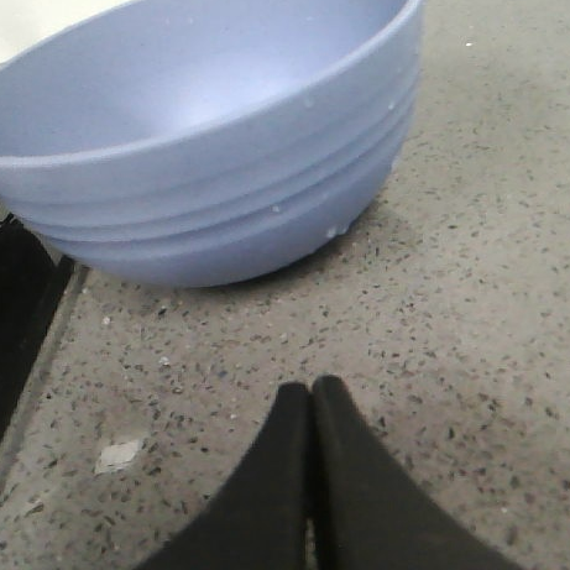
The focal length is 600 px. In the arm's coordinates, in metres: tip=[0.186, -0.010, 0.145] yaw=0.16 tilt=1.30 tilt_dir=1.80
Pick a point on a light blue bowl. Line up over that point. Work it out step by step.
Light blue bowl: at (189, 137)
Where the gripper would land: (352, 508)
Error right in the image ≈ -0.015 m
Error up in the image ≈ 0.046 m
Image right, in the arm's axes = (cos(yaw), sin(yaw)) = (cos(0.16), sin(0.16)) = (0.987, 0.159)
Image up, in the arm's axes = (-sin(yaw), cos(yaw)) = (-0.159, 0.987)
Move = error right × image right + error up × image up = -0.015 × (0.987, 0.159) + 0.046 × (-0.159, 0.987) = (-0.022, 0.043) m
Target = tip + move = (0.186, -0.010) + (-0.022, 0.043) = (0.164, 0.033) m
Distance to move = √((-0.022)² + 0.043²) = 0.048 m
Lined up to begin with (within 0.02 m)? 0.048 ≥ 0.02, so no
